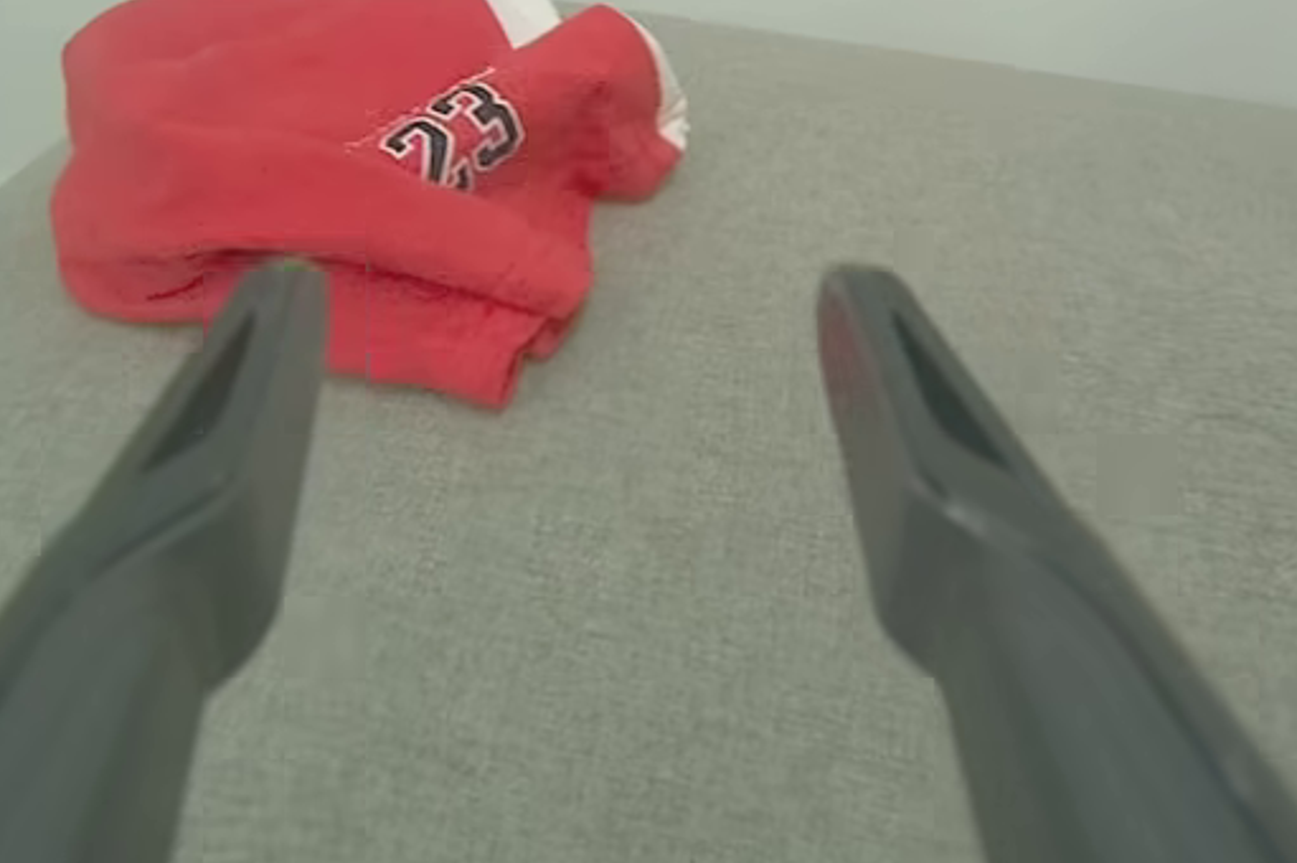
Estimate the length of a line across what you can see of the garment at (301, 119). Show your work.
Real span: about 18.0 cm
Opposite edges: (64, 65), (643, 197)
Apparent span = sqrt((643 - 64)^2 + (197 - 65)^2) = 594 px
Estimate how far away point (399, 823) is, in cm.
21.7
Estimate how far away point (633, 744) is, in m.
0.23
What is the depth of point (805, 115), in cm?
43.2
